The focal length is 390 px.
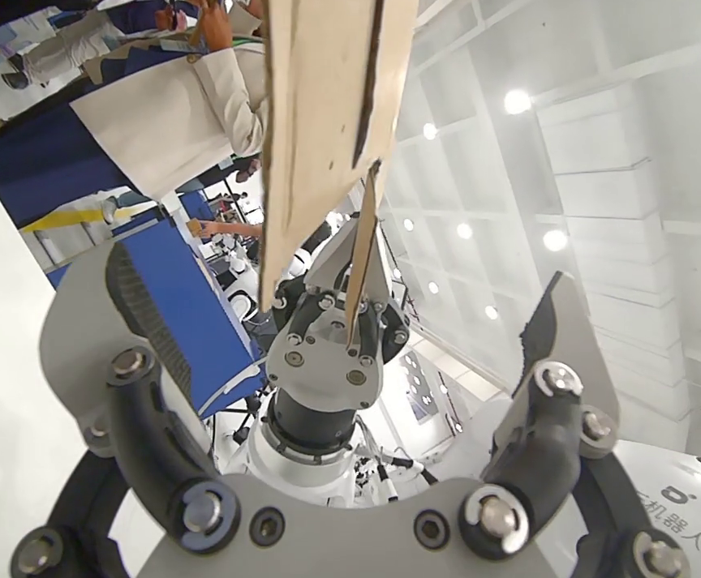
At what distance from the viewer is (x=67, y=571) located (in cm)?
6.5

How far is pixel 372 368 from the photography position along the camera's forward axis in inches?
9.20

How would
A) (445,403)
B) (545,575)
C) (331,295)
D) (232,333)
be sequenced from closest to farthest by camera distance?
(545,575) < (331,295) < (232,333) < (445,403)

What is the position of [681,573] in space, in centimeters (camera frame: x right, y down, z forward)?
(5.7, 4.9, 6.5)

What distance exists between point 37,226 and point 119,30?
1375mm

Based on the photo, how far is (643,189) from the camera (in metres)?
3.56

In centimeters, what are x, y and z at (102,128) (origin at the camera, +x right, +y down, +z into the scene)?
(-55.3, -35.6, 81.3)

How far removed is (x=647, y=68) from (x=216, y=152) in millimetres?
3765

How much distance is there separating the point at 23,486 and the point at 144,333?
39.6 cm

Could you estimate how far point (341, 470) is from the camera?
27.3 cm

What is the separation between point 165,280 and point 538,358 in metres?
1.15

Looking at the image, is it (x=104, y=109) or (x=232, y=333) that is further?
(x=232, y=333)

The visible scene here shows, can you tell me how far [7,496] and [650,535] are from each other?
0.45 meters

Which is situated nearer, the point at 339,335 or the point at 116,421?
the point at 116,421

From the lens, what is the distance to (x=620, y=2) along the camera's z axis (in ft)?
9.45

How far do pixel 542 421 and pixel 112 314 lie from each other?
96 mm

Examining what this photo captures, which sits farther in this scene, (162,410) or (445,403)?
(445,403)

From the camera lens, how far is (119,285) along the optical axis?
9.4 cm

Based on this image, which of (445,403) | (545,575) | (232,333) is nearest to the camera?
(545,575)

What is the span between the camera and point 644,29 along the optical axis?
9.365 ft

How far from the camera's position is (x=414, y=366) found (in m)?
7.25

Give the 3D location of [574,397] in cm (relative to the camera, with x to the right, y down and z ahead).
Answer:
(4.7, 2.3, 8.3)

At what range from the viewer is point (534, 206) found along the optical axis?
4.76 metres
